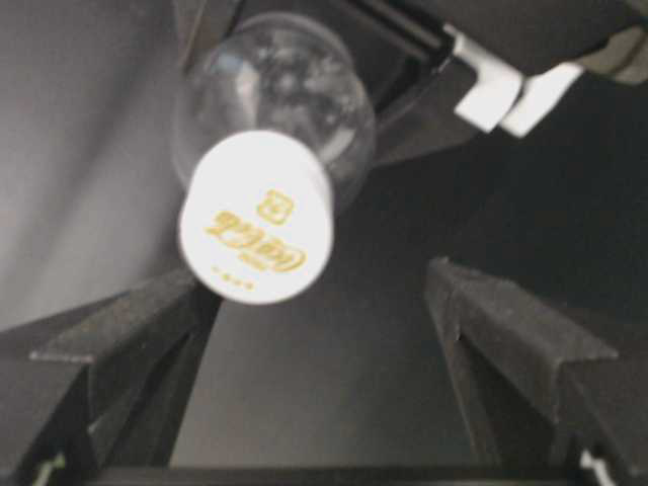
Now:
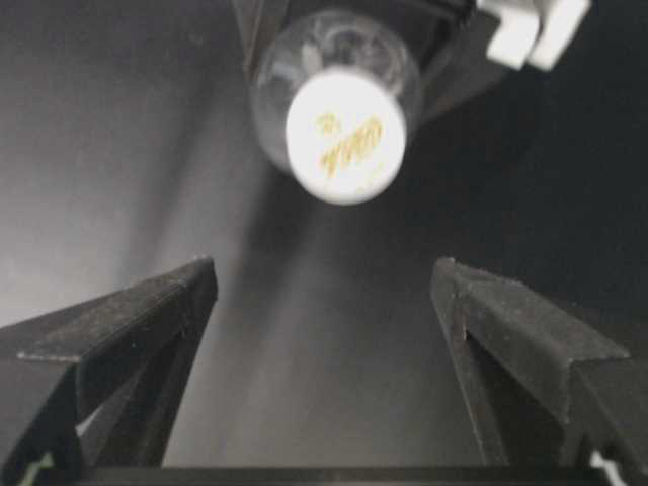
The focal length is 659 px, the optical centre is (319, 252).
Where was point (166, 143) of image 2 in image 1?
[83, 119]
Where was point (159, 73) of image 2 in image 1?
[85, 38]
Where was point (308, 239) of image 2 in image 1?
hidden
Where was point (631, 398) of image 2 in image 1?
on the gripper
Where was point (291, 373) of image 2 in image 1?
hidden
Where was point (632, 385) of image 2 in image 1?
on the gripper
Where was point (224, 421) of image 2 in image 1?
hidden
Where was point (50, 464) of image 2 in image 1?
on the gripper
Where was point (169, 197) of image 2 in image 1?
[78, 181]
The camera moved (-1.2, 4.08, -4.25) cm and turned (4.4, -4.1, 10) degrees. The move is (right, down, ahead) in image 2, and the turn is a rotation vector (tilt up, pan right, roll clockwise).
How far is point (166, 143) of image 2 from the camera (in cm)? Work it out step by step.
In image 1: (83, 119)
Lens distortion: small
Corrected for the turn = (83, 119) rotated by (-4.4, 4.1, -10) degrees = (122, 211)
Shift in y = 211 - 143 = 68 px
Pixels from centre = 211 - 252 = -41 px
Depth = (focal length * move down - pixels from centre * move ahead) / shift = (659 * 4.08 - (-41) * (-4.25)) / 68 = (2688.72 - 174.25) / 68 = 2514.47 / 68 = 37.0 cm
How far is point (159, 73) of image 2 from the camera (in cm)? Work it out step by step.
In image 1: (85, 38)
Lens distortion: small
Corrected for the turn = (85, 38) rotated by (-4.4, 4.1, -10) degrees = (113, 134)
Shift in y = 134 - 73 = 61 px
Pixels from centre = 134 - 252 = -118 px
Depth = (focal length * move down - pixels from centre * move ahead) / shift = (659 * 4.08 - (-118) * (-4.25)) / 61 = (2688.72 - 501.5) / 61 = 2187.22 / 61 = 35.9 cm
